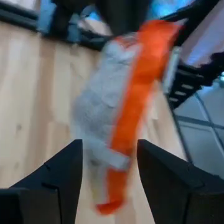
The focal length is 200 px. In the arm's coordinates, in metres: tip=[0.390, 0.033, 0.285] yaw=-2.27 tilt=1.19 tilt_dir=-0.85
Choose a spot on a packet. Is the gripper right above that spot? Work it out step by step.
Packet: at (124, 118)
Spot straight below the gripper: (109, 149)
Error right in the picture ≈ 0.001 m
Error up in the picture ≈ 0.009 m
Picture right, in the arm's axes = (cos(yaw), sin(yaw)) = (cos(-2.27), sin(-2.27)) = (-0.644, -0.765)
Picture up, in the arm's axes = (-sin(yaw), cos(yaw)) = (0.765, -0.644)
Move = error right · picture right + error up · picture up = 0.001 · (-0.644, -0.765) + 0.009 · (0.765, -0.644) = (0.006, -0.007) m
Target = tip + move = (0.390, 0.033) + (0.006, -0.007) = (0.396, 0.026) m
Distance to move = √(0.006² + (-0.007)²) = 0.009 m
Lined up (within 0.02 m)? 0.009 < 0.02, so yes
